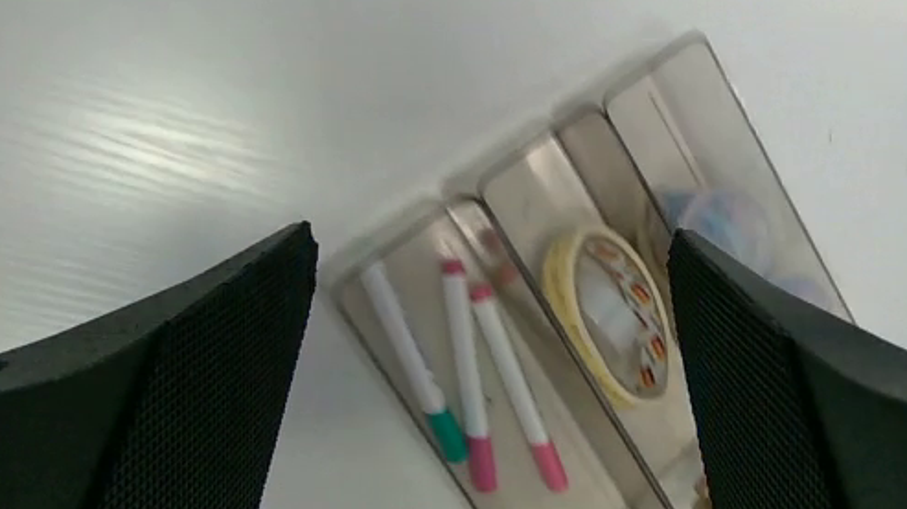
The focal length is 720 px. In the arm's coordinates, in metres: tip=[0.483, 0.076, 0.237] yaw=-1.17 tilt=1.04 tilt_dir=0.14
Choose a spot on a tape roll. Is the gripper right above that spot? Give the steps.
Tape roll: pixel (600, 287)
Where the gripper would land: (323, 231)
Gap right in the image ≈ 0.141 m
Gap up in the image ≈ -0.028 m
Image right, in the arm's axes = (cos(yaw), sin(yaw)) = (cos(-1.17), sin(-1.17)) = (0.390, -0.921)
Image up, in the arm's axes = (-sin(yaw), cos(yaw)) = (0.921, 0.390)
Move = gap right × image right + gap up × image up = 0.141 × (0.390, -0.921) + (-0.028) × (0.921, 0.390) = (0.029, -0.141) m
New position = tip + move = (0.483, 0.076) + (0.029, -0.141) = (0.512, -0.065) m
Distance to move = √(0.029² + (-0.141)²) = 0.144 m
Lined up (within 0.02 m)? 0.144 ≥ 0.02, so no
